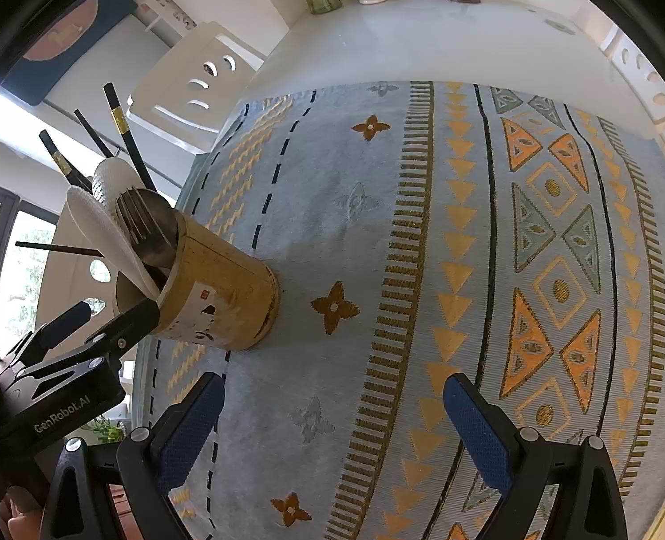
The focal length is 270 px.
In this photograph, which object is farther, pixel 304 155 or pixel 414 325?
pixel 304 155

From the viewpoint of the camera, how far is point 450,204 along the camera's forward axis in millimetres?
224

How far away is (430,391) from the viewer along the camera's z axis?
0.18 m

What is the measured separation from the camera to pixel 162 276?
167 mm

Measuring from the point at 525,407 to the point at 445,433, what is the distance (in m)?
0.07

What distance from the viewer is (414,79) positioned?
0.994 ft

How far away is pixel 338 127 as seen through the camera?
298 millimetres

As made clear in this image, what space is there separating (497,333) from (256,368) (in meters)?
0.21

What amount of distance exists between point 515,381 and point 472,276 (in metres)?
0.09

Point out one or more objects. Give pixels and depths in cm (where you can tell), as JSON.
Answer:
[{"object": "patterned cloth", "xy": [417, 250], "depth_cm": 22.2}, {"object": "counter", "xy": [417, 38]}]

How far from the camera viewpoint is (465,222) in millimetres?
215

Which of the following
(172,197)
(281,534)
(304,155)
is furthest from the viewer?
(172,197)

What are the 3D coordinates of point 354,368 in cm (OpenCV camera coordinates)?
(1.8, 7.9, 21.0)

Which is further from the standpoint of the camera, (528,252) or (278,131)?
(278,131)

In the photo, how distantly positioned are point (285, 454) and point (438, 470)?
0.446 ft

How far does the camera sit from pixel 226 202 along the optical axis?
32.4cm

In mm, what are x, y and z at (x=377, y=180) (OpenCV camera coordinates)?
(44, -88, 256)

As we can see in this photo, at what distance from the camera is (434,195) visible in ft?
0.76
